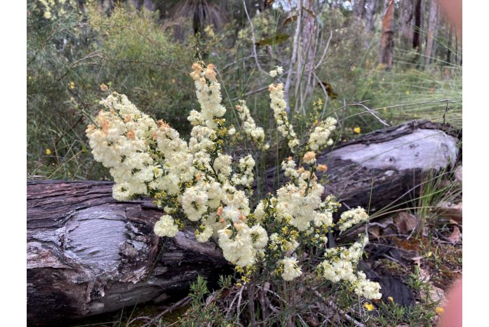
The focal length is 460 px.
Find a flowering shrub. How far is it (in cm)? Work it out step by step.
Position in the image: (228, 186)
Opposite edges: (101, 112), (378, 285)
Apparent size = sqrt((378 - 101)**2 + (285 - 112)**2) = 327 px
Real size ~ 35.9 cm
Distance from the camera = focal length * real size / apparent size = 460 * 35.9 / 327 = 50.5 cm
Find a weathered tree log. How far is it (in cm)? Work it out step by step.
Position in the image: (383, 164)
Opposite edges: (269, 191), (458, 141)
Apparent size = sqrt((458 - 269)**2 + (191 - 141)**2) = 196 px
Real size ~ 35.9 cm
Distance from the camera = focal length * real size / apparent size = 460 * 35.9 / 196 = 84.3 cm
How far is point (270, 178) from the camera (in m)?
0.777
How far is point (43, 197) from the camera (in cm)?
62.1
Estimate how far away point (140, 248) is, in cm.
60.2
